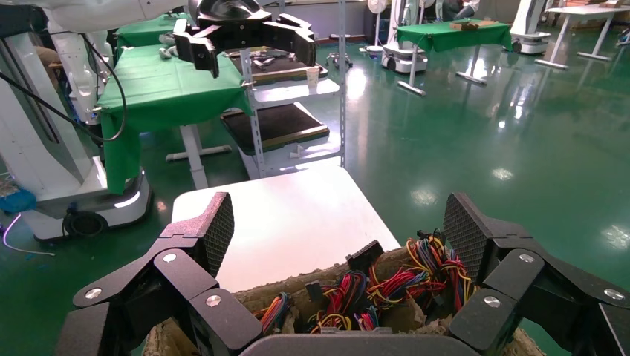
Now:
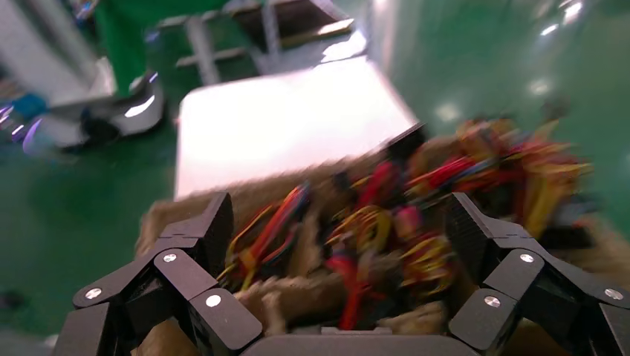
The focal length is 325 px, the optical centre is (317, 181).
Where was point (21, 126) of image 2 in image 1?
[4, 220]
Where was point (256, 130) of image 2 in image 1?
[241, 229]
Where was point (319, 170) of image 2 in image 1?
[296, 281]
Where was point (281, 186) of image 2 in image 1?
[264, 295]
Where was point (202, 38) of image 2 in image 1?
[193, 140]
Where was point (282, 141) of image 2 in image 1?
[265, 240]
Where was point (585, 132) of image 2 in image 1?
[540, 219]
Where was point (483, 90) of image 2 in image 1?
[448, 182]
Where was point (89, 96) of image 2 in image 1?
[79, 192]
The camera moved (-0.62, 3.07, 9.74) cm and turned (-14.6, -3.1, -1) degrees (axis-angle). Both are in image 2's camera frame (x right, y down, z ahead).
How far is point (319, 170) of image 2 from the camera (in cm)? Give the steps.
Same point in image 1: (296, 281)
Lens distortion: small
Without the rotation = (296, 281) rotated by (14.6, 3.1, 1) degrees = (313, 195)
Parallax in y = 195 − 170 = 25 px
Pixels from centre = 195 − 181 = 14 px
Depth = (focal length × move down − pixels from centre × move ahead) ÷ parallax = (325 × 3.07 − 14 × 9.74) ÷ 25 = (997.75 − 136.36) ÷ 25 = 861.39 ÷ 25 = 34.5 cm
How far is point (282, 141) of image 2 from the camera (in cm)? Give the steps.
Same point in image 1: (265, 240)
Lens distortion: small
Without the rotation = (265, 240) rotated by (14.6, 3.1, 1) degrees = (283, 156)
Parallax in y = 156 − 141 = 15 px
Pixels from centre = 156 − 181 = -25 px
Depth = (focal length × move down − pixels from centre × move ahead) ÷ parallax = (325 × 3.07 − (-25) × 9.74) ÷ 15 = (997.75 − (-243.5)) ÷ 15 = 1241.25 ÷ 15 = 82.8 cm
